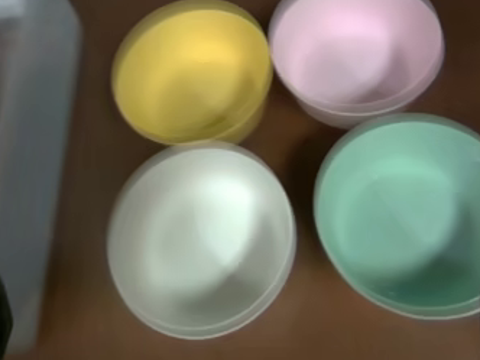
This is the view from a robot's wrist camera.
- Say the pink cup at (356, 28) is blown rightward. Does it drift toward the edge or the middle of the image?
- The edge.
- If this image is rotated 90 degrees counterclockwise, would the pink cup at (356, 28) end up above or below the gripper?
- Above.
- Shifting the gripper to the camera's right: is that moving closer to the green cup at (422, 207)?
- Yes.
